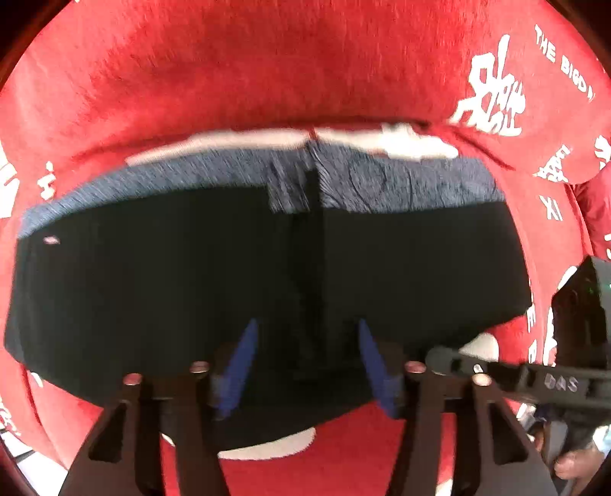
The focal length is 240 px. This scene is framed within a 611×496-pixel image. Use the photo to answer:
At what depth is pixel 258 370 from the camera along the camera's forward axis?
140 millimetres

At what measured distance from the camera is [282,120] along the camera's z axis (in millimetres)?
192

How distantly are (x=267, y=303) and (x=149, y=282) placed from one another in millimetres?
88

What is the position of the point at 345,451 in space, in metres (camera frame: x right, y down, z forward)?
(0.031, 0.151, 0.139)

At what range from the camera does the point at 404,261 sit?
169 mm

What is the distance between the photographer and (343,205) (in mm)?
173

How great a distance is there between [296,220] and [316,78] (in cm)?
12.2

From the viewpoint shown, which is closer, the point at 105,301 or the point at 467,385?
the point at 467,385

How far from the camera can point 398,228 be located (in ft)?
0.578

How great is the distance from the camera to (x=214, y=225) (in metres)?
0.159

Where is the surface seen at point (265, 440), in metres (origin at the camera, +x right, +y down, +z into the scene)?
(-0.028, 0.122, 0.124)

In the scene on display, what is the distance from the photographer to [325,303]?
152mm

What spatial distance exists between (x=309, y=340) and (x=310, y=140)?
0.168 metres

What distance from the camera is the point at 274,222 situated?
0.166 m

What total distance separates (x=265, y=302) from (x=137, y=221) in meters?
0.122

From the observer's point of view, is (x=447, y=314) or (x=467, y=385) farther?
(x=447, y=314)

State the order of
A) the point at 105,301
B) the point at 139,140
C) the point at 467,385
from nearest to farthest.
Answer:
the point at 467,385, the point at 105,301, the point at 139,140
